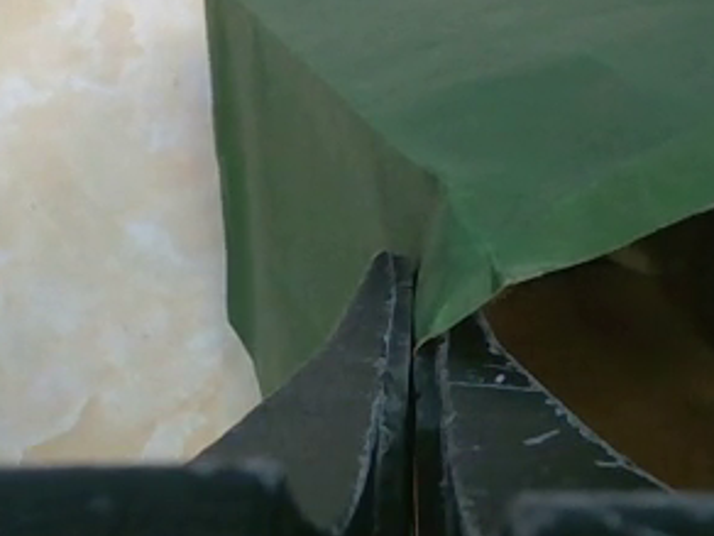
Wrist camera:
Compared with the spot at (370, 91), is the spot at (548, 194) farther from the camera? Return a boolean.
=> false
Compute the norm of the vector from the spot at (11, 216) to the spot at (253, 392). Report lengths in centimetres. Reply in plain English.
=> 10.9 cm
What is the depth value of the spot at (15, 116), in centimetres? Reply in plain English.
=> I'd estimate 40.2 cm.
